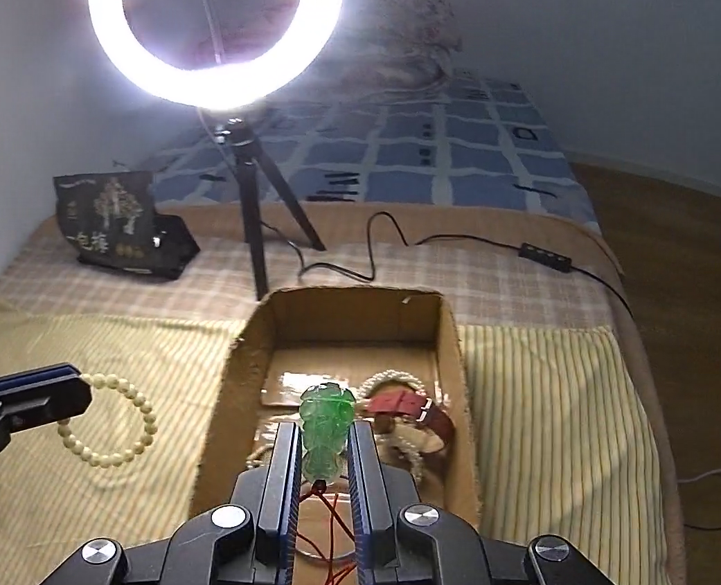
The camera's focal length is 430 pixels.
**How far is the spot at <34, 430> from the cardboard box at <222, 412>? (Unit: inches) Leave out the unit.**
9.9

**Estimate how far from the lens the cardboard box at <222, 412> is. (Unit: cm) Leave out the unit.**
29.1

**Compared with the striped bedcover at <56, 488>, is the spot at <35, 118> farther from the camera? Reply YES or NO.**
YES.

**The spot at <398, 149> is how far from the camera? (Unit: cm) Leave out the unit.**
83.3

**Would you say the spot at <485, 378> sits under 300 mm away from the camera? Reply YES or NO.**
NO.

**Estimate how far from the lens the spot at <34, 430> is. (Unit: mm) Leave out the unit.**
336

